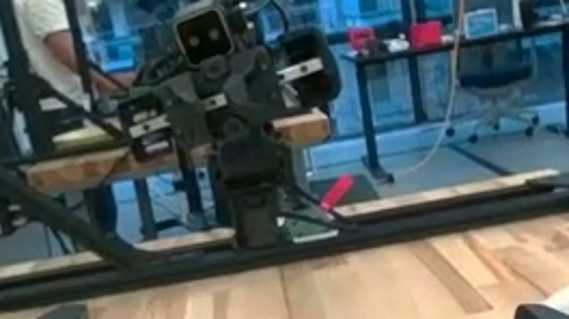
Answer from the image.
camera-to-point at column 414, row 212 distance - 0.83m
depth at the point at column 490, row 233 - 0.76m
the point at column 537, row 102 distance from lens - 4.68m
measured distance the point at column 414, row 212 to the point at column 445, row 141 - 3.91m
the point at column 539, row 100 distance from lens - 4.68m
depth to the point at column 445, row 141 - 4.63m
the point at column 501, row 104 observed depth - 4.68m
